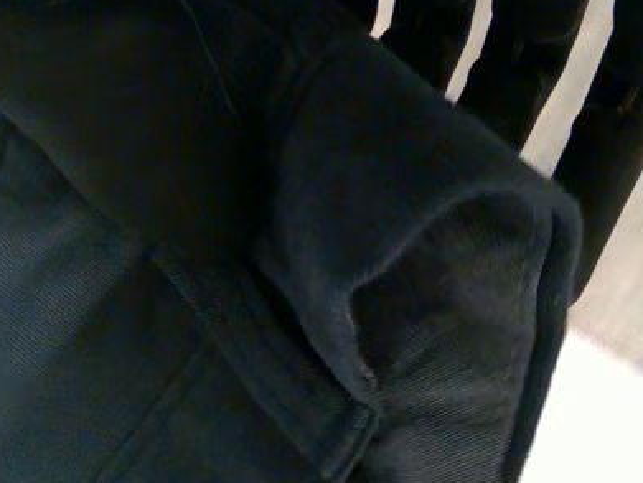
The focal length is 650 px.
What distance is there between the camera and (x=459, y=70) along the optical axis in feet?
2.171

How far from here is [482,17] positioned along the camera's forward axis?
25.66 inches

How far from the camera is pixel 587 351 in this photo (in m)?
0.629

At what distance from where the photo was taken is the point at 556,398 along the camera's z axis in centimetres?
48.6

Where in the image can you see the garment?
(155, 396)

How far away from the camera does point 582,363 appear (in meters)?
0.594
